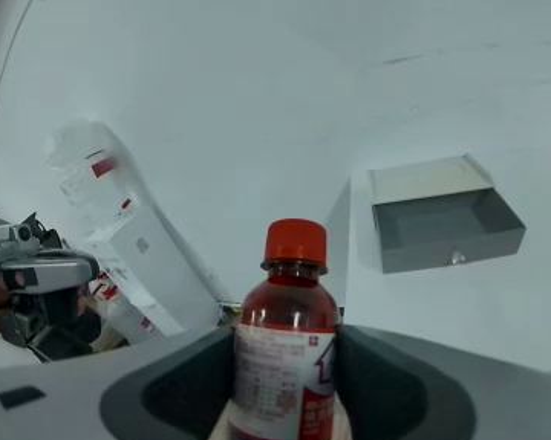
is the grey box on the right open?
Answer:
yes, it's open
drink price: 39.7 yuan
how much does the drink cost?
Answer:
the drink costs 39.7 yuan.
How far away from the viewer does the bottle @ (286,347) sit? Answer in a sentence.
Answer:
The picture puts the bottle @ (286,347) at a depth of 8 centimetres.
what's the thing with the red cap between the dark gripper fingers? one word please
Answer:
bottle
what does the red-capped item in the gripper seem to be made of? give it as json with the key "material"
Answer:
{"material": "plastic"}
